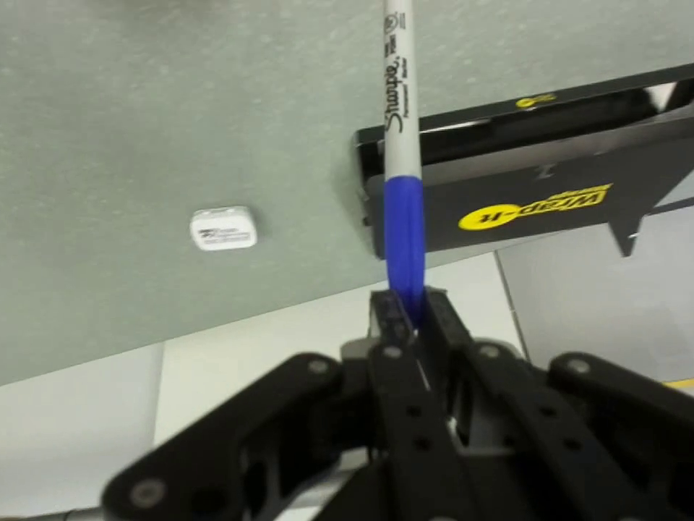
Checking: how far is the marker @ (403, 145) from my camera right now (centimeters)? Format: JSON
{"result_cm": 17.8}
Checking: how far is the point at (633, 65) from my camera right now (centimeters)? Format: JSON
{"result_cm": 40.1}
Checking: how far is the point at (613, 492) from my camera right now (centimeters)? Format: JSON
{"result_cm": 7.7}
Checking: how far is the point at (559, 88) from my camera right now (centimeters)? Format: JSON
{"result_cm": 41.3}
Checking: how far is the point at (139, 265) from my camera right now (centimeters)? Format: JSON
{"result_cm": 54.8}
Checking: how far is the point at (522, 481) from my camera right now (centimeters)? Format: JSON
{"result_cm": 9.0}
